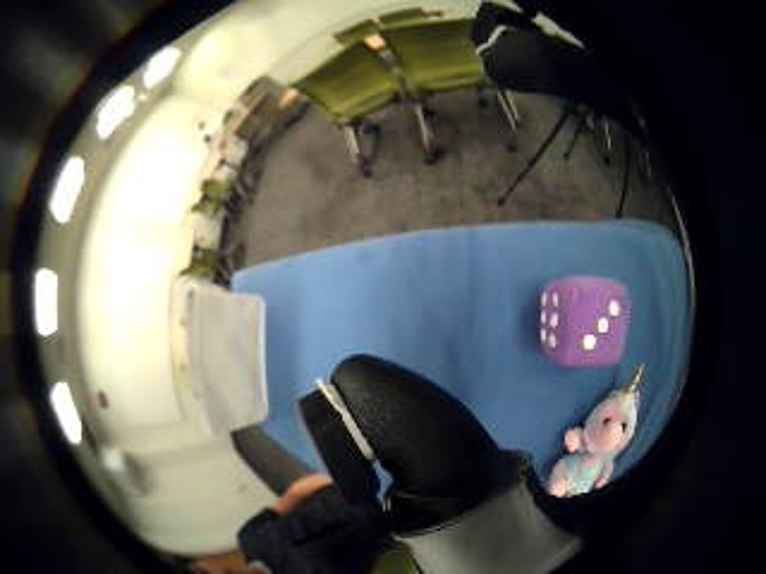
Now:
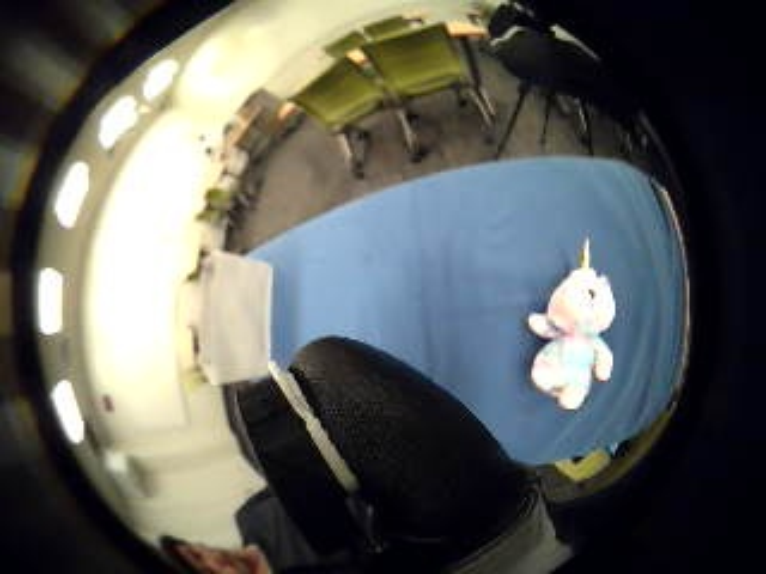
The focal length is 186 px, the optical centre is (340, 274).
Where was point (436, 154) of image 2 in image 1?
[453, 155]
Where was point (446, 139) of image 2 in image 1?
[464, 141]
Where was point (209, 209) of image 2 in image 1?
[205, 200]
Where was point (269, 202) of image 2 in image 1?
[268, 195]
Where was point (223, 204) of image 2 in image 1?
[220, 195]
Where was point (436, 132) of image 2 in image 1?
[454, 132]
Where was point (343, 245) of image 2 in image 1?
[359, 301]
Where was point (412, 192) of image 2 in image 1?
[465, 244]
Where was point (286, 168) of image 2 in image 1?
[286, 160]
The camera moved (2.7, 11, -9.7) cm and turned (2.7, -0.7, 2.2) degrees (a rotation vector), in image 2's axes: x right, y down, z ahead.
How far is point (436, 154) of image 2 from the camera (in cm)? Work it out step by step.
Same point in image 1: (453, 155)
Lens distortion: too large to triangulate
Depth by eye: about 102.6 cm
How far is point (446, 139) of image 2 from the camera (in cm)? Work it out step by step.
Same point in image 1: (464, 141)
Lens distortion: too large to triangulate
Depth by eye: about 98.7 cm
